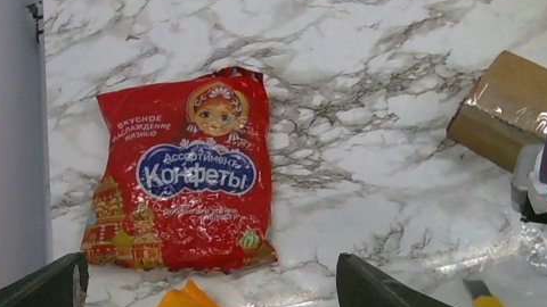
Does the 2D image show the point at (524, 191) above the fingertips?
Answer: Yes.
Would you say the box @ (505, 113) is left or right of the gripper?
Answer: Right.
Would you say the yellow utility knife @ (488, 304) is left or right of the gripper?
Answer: Right.
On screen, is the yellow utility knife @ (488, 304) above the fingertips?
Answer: No.
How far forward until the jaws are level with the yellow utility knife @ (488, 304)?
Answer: 119 mm.
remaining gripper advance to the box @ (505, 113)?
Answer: 250 mm.
